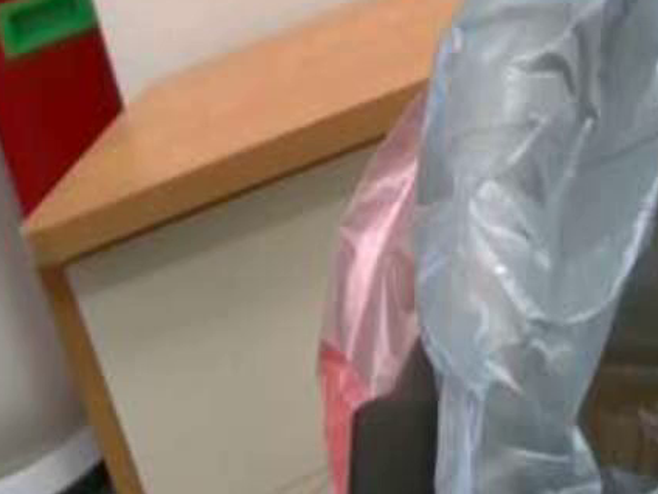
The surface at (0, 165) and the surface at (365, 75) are 68.9 cm apart.
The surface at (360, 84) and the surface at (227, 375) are 11.5 cm apart.
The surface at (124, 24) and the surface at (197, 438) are 34.2 cm apart.
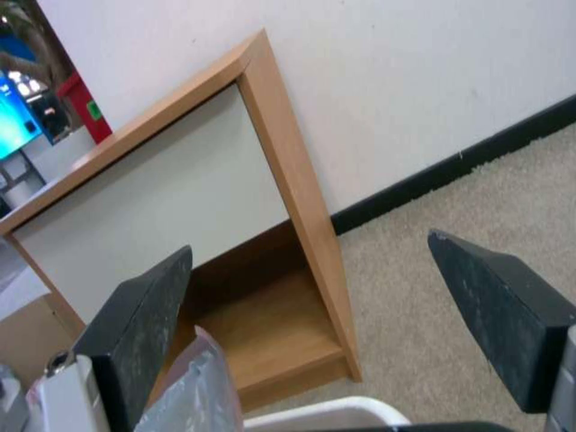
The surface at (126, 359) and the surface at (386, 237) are 70.0 cm apart.
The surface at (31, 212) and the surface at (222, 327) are 39.6 cm apart.
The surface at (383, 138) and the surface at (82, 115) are 81.0 cm apart.
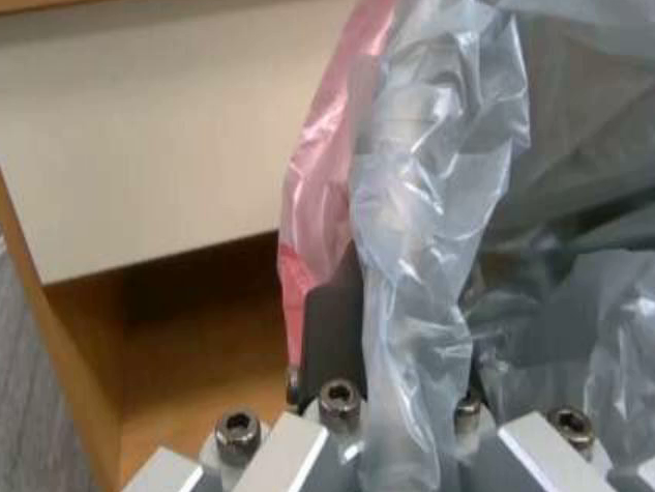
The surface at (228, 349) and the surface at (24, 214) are 29.8 cm apart.
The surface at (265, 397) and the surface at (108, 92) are 32.2 cm apart.
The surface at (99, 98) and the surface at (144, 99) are 2.7 cm apart.
